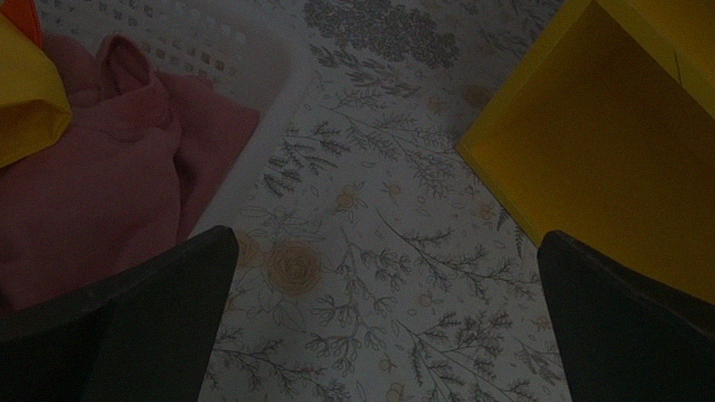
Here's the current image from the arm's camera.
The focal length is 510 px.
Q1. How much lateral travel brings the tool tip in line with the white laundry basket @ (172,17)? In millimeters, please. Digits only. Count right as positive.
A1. -134

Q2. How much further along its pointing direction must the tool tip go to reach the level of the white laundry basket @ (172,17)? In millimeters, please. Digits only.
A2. 197

